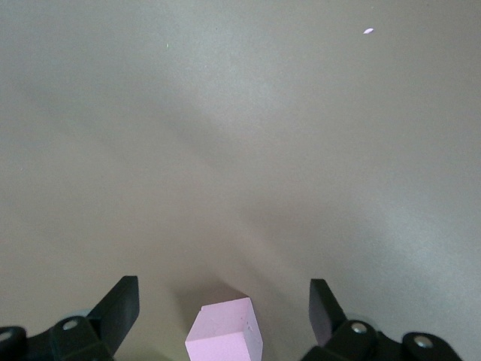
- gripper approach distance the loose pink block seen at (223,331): 0.115m.
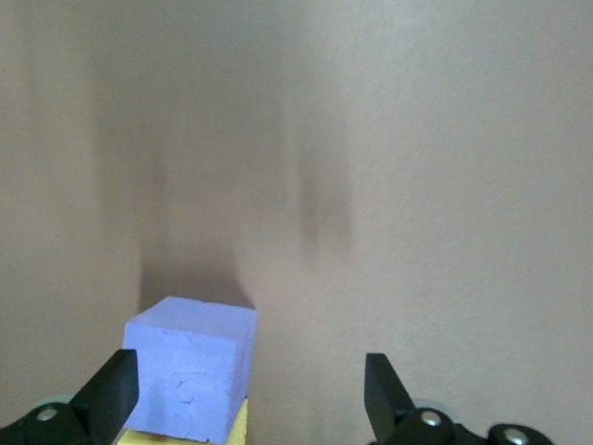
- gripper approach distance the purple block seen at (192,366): 0.032m.
